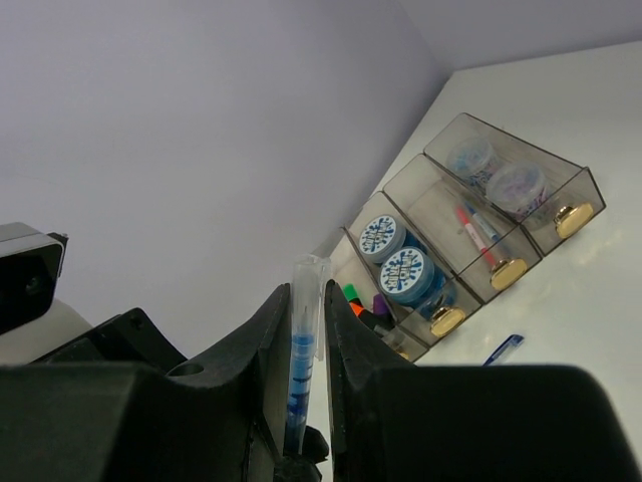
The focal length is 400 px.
### Which sits further from the lens, pixel (377,177) or pixel (167,236)?
Pixel (377,177)

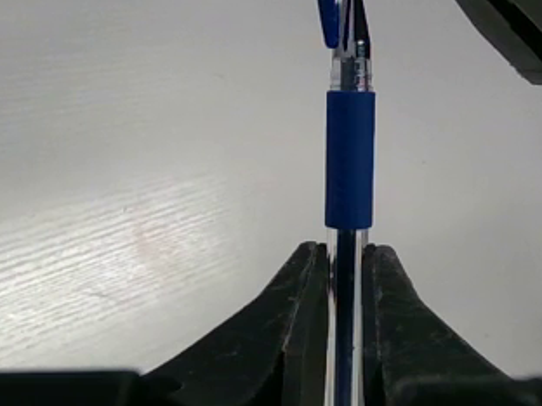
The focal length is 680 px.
### Which sits further from the lens, pixel (155,304) or pixel (266,13)?
Pixel (266,13)

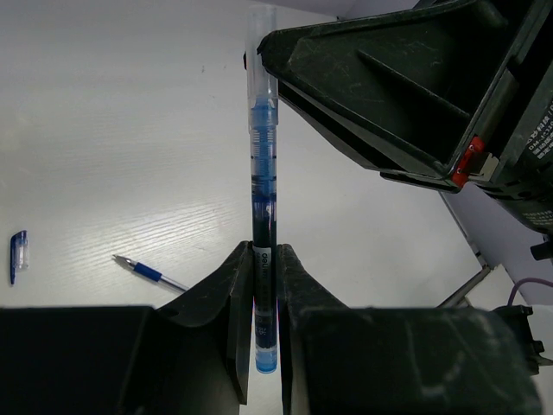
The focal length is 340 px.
### Which sits further from the lens, pixel (314,28) or pixel (18,143)?
Pixel (18,143)

